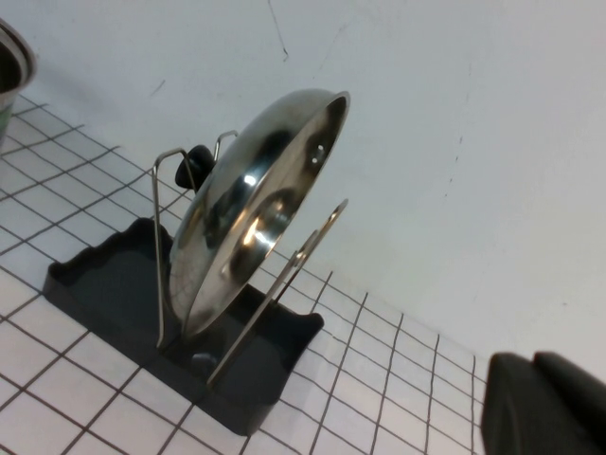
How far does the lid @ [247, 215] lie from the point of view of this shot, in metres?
roughly 0.349 m
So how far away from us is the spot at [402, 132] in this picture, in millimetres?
roughly 600 mm
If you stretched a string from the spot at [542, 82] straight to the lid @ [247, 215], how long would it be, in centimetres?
roughly 35.3 cm
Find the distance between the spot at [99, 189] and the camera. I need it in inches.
roughly 23.8 in
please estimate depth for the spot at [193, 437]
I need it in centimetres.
roughly 41.0 cm
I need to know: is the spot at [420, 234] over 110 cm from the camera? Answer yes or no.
no
